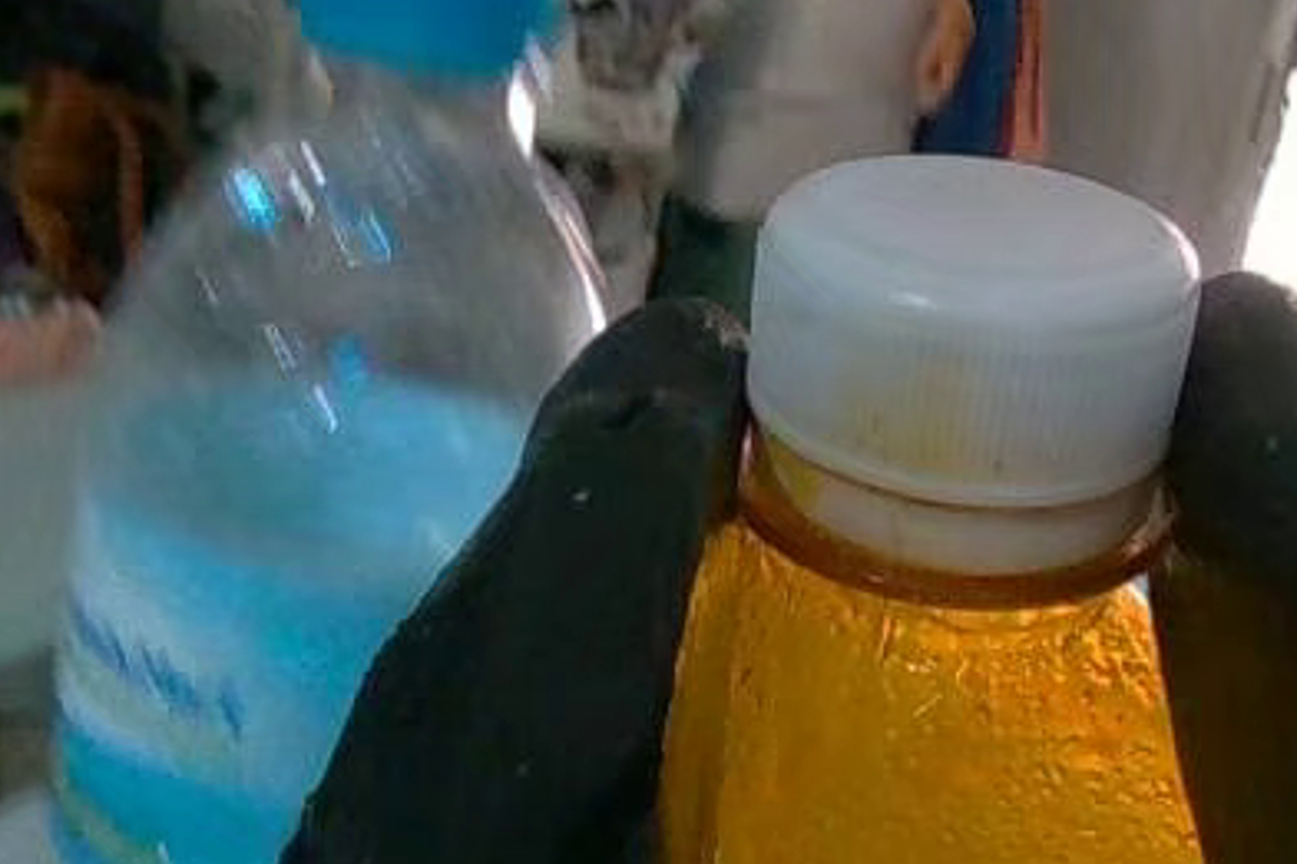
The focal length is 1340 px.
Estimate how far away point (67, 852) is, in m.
0.16
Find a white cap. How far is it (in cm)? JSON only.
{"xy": [967, 319], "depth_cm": 7.4}
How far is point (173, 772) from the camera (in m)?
0.15
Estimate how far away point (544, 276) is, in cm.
16.2
